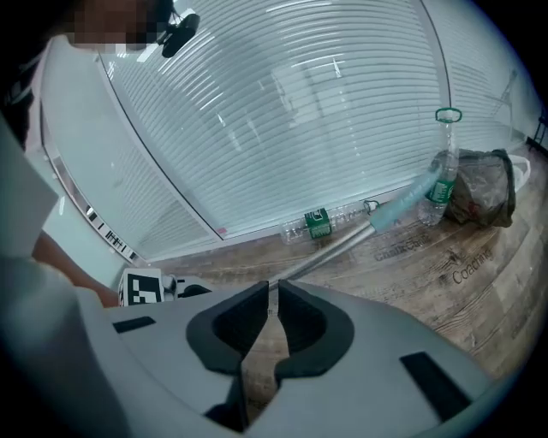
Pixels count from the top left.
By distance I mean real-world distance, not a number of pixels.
Please compute the straight-line distance between the spot at <177, 206> and the spot at <265, 216>. A rough figure will do. Answer: 40 cm
Please compute the straight-line distance between the spot at <176, 237> and the spot at <322, 233>. A rough figure will do. Answer: 75 cm
Please compute the straight-line distance between the spot at <304, 127> and the spot at <386, 147>. A rough figure will do. Answer: 28 cm
What's the additional depth of the spot at <322, 233> compared with the spot at <304, 127>? A rough figure will do. Answer: 8 cm
